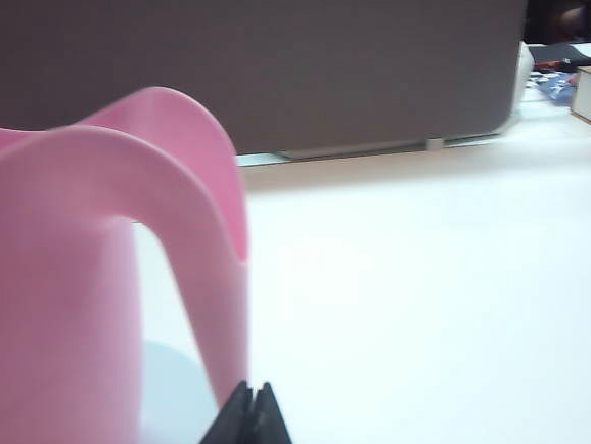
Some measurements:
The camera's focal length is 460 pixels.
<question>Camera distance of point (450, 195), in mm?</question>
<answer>560 mm</answer>
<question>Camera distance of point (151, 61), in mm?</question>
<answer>603 mm</answer>
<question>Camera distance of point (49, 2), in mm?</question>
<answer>558 mm</answer>
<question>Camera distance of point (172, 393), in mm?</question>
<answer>326 mm</answer>
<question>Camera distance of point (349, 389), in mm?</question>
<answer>313 mm</answer>
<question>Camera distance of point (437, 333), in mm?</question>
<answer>353 mm</answer>
